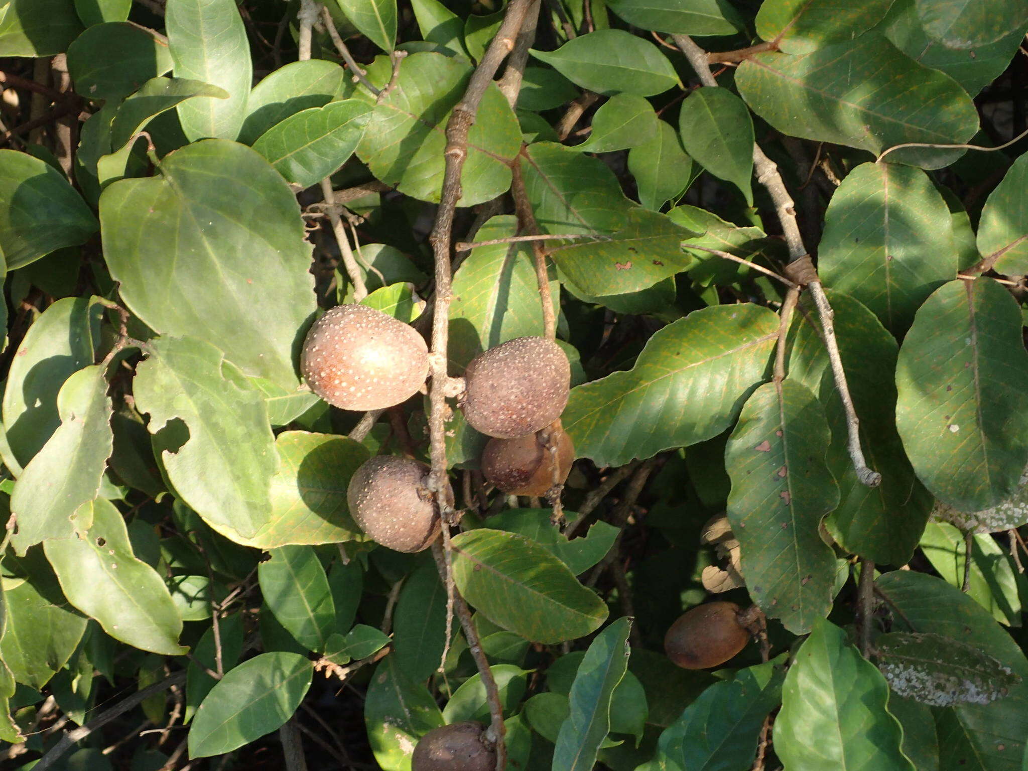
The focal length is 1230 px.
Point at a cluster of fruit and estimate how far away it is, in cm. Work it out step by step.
Position in the image: (485, 403)
Opposite edges: (304, 376), (573, 451)
Apparent size = sqrt((573 - 304)^2 + (451 - 376)^2) = 279 px
Actual size ≈ 8.0 cm
Depth = focal length * actual size / apparent size = 1230 * 8.0 / 279 = 35.3 cm
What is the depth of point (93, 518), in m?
0.389
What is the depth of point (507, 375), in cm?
34.8
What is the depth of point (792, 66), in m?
0.404
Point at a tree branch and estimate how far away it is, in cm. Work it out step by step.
Position in the image: (799, 263)
Opposite edges: (684, 35), (879, 482)
Apparent size = sqrt((879 - 684)^2 + (482 - 35)^2) = 488 px
Actual size ≈ 16.2 cm
Depth = focal length * actual size / apparent size = 1230 * 16.2 / 488 = 40.8 cm
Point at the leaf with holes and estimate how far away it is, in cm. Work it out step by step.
Position in the image: (782, 503)
Opposite edges: (774, 383), (795, 632)
Apparent size = sqrt((795 - 774)^2 + (632 - 383)^2) = 250 px
Actual size ≈ 7.9 cm
Depth = focal length * actual size / apparent size = 1230 * 7.9 / 250 = 38.9 cm
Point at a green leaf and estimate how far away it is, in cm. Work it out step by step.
Position in the image: (881, 443)
Opposite edges: (829, 291), (893, 562)
Apparent size = sqrt((893 - 829)^2 + (562 - 291)^2) = 278 px
Actual size ≈ 9.0 cm
Depth = focal length * actual size / apparent size = 1230 * 9.0 / 278 = 39.8 cm
